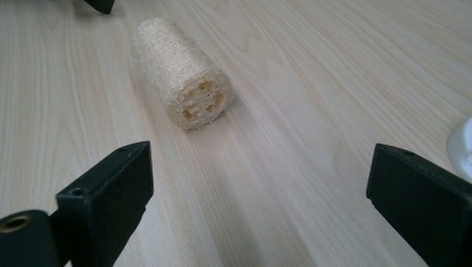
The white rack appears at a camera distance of 16 centimeters.
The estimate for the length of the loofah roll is 9 centimeters.
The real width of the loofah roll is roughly 4 centimeters.
